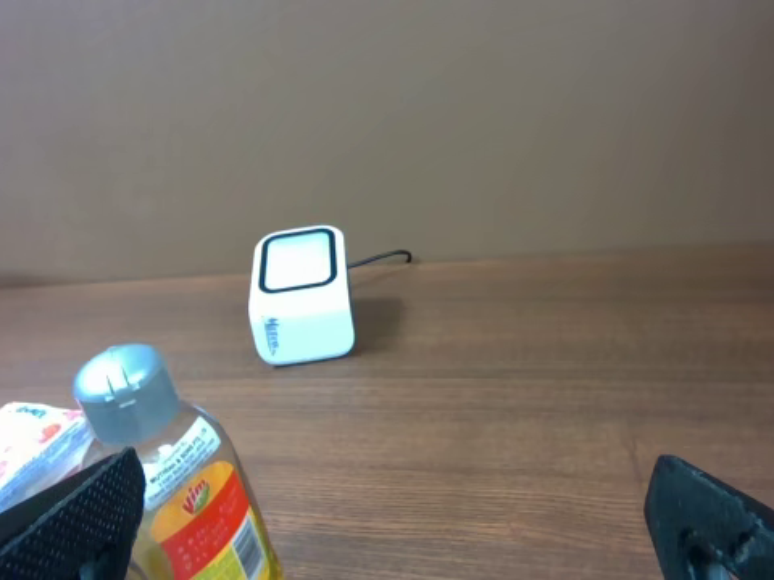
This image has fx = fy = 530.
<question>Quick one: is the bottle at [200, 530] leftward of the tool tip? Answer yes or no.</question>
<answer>yes</answer>
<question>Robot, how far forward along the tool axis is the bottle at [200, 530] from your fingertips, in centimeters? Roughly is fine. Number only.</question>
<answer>7</answer>
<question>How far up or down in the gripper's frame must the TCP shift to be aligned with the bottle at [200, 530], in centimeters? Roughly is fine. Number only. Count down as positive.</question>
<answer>10</answer>
